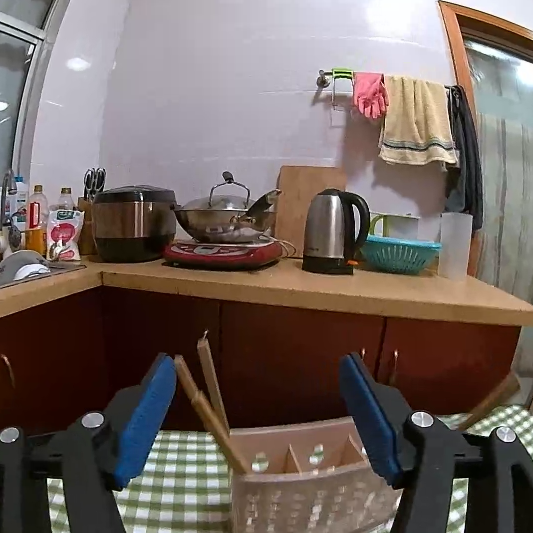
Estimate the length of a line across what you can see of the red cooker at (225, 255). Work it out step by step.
True size ≈ 36.3 cm
Opposite edges: (163, 257), (282, 255)
Size in pixels = √((282 − 163)² + (257 − 255)²) = 119 px
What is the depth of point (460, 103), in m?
0.85
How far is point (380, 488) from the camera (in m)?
0.23
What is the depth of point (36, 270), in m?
0.67
